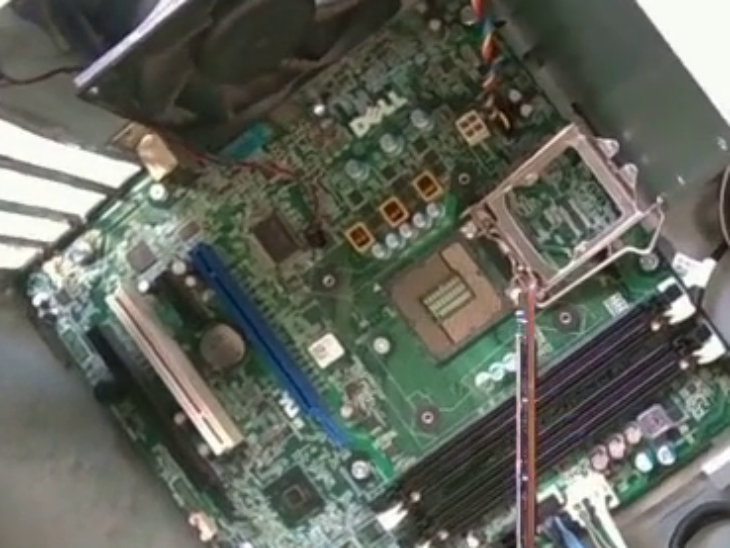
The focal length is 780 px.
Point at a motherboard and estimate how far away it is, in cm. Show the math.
Position in the image: (283, 311)
Endpoints: (167, 483), (623, 187)
Span in the image = sqrt((623 - 167)**2 + (483 - 187)**2) = 544 px
Physical span ~ 24.3 cm
Distance = focal length * physical span / span in the image = 780 * 24.3 / 544 = 34.8 cm
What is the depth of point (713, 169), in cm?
22.9
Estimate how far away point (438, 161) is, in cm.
34.1
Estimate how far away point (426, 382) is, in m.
0.348
